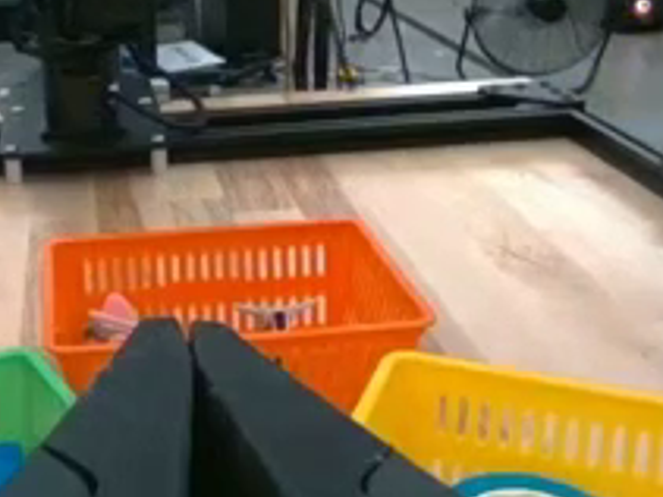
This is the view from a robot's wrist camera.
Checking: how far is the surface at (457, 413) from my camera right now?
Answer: Around 380 mm
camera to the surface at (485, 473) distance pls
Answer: Around 382 mm
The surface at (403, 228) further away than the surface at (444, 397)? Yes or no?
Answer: Yes
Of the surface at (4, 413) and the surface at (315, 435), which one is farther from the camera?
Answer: The surface at (4, 413)
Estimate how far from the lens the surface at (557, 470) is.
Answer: Around 377 mm
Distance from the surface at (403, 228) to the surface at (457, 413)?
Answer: Around 279 mm
